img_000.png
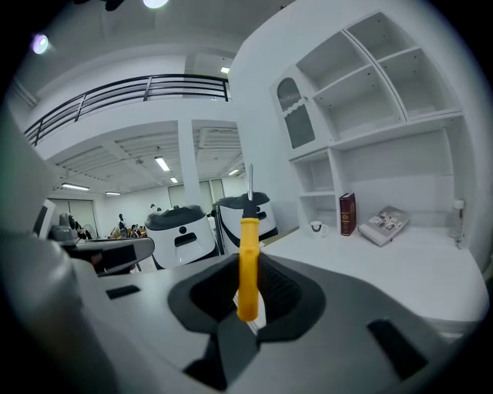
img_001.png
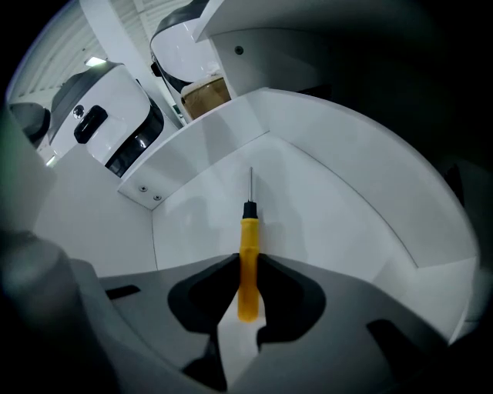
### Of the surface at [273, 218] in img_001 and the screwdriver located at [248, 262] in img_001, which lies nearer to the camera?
the screwdriver located at [248, 262] in img_001

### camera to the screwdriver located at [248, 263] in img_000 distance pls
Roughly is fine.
about 101 millimetres

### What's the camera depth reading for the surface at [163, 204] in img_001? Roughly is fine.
about 192 millimetres

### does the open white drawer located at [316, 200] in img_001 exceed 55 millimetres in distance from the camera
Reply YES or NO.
YES

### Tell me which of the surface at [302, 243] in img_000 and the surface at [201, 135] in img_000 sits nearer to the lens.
the surface at [302, 243] in img_000

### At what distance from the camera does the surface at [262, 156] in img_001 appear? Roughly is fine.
about 174 millimetres

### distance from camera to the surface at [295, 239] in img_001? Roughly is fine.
about 109 millimetres

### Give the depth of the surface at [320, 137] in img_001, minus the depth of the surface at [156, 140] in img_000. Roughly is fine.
-2031 millimetres

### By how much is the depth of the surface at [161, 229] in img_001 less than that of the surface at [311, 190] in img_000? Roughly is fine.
704 millimetres

